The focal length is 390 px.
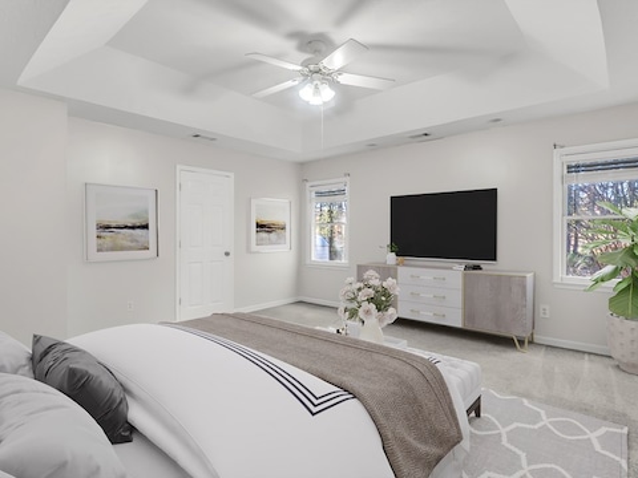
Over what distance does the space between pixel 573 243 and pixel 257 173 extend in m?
4.10

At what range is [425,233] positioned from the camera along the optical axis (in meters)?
4.91

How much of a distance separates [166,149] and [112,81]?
1172 mm

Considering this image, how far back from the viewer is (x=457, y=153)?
4.70m

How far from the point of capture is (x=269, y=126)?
507cm

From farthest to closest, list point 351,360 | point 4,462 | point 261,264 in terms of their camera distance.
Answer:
point 261,264, point 351,360, point 4,462

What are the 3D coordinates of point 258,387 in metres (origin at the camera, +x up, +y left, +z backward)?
(-0.48, 0.20, -1.26)

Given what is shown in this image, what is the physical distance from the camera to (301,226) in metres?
6.45

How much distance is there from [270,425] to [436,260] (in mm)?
4134

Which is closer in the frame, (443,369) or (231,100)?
(443,369)

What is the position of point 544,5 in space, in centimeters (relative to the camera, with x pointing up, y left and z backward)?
(145, -140, -241)

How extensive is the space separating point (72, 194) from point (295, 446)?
3894 mm

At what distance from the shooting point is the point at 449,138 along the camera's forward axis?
4.77 meters

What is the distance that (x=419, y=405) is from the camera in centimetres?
159

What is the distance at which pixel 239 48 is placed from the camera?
3.39 m

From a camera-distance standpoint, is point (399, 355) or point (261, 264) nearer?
point (399, 355)

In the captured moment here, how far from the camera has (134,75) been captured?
375 cm

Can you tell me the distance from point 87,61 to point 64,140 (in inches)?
28.8

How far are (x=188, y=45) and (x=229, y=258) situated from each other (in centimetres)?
285

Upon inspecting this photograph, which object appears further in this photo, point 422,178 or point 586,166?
point 422,178

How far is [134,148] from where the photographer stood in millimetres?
4449

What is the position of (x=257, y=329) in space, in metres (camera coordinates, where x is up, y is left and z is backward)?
(-0.56, 0.38, -2.36)

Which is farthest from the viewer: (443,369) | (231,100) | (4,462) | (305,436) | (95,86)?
(231,100)
